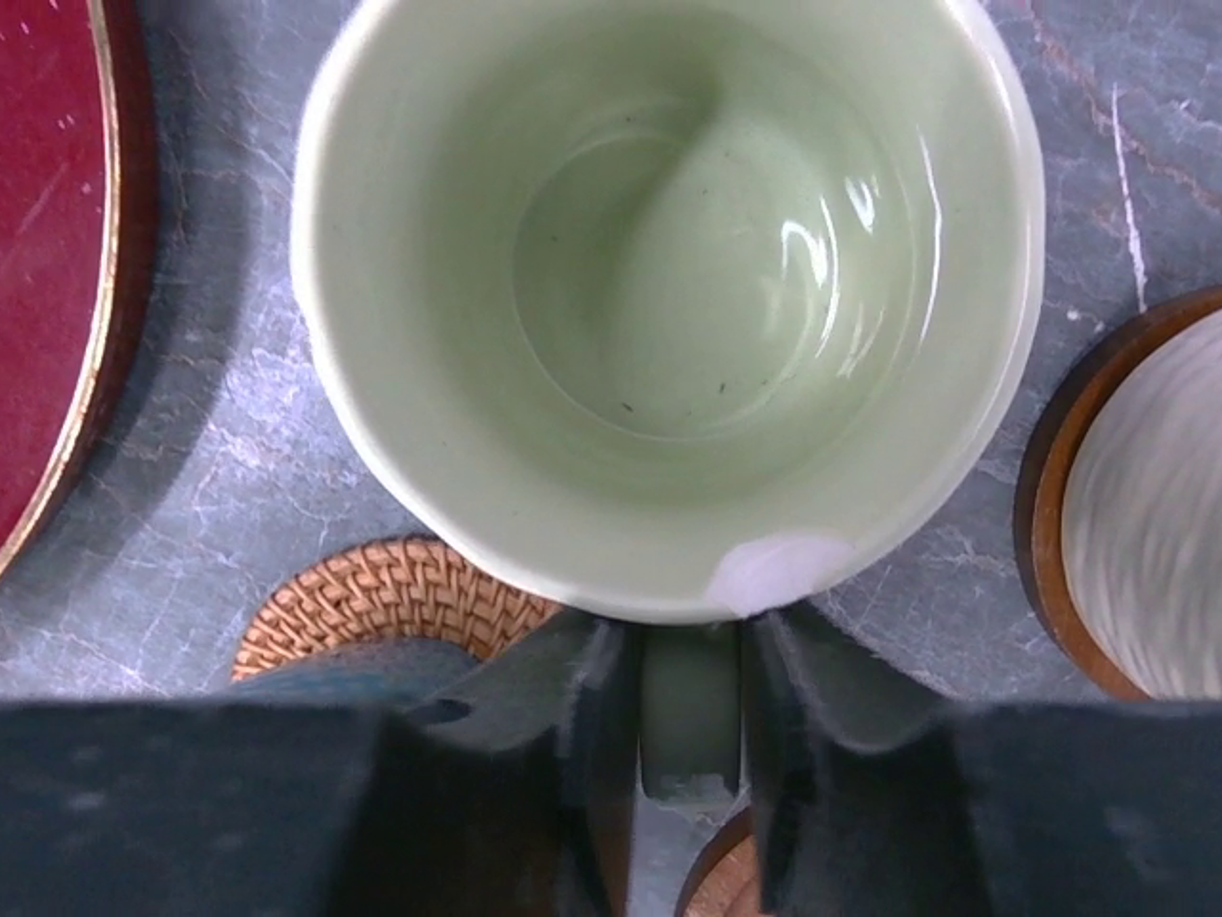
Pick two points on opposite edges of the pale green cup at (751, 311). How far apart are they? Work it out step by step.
Physical span ≈ 8.5 cm
Edges: (304, 311), (1037, 311)
Span in the image = 1037 − 304 = 733 px
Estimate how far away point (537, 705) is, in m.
0.08
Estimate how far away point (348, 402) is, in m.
0.09
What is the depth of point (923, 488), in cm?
9.9
